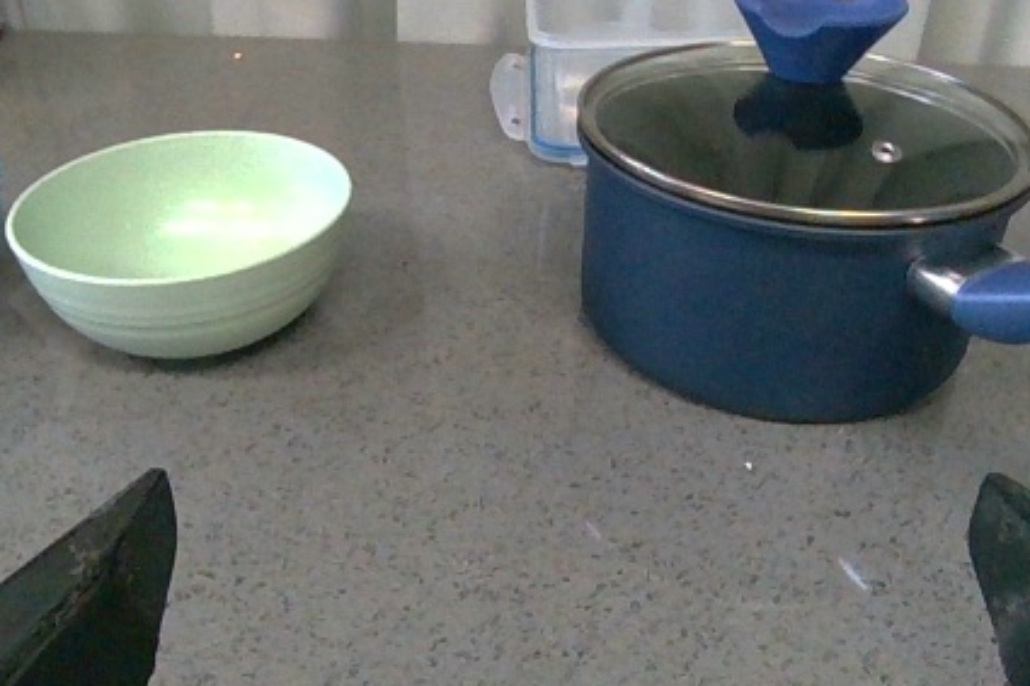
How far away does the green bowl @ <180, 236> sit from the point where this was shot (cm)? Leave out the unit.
44.2
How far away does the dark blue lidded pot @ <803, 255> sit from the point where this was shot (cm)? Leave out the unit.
30.9
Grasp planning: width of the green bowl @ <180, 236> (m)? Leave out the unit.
0.122
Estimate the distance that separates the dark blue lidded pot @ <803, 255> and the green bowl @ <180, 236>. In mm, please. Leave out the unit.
275
